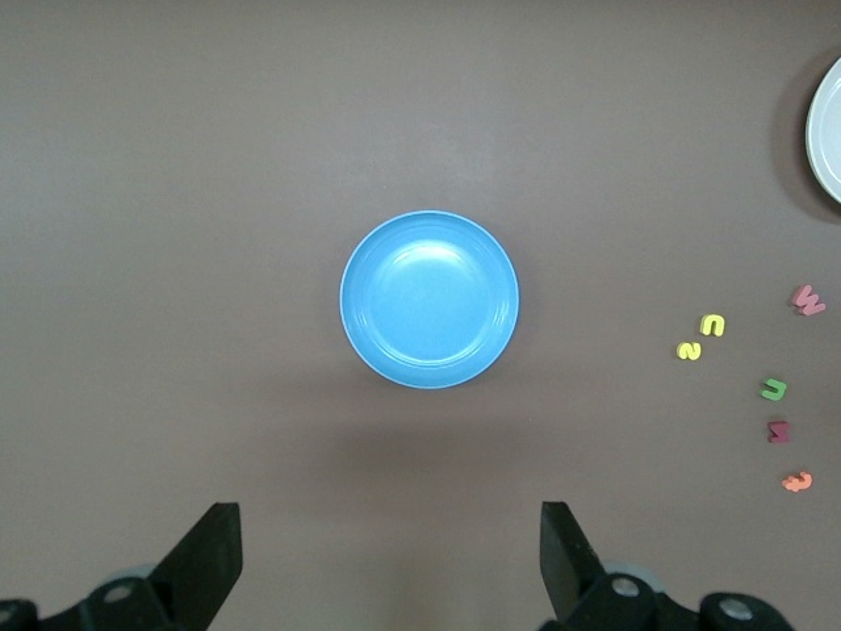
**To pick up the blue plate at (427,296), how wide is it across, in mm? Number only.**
196

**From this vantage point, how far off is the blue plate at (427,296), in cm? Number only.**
58.0

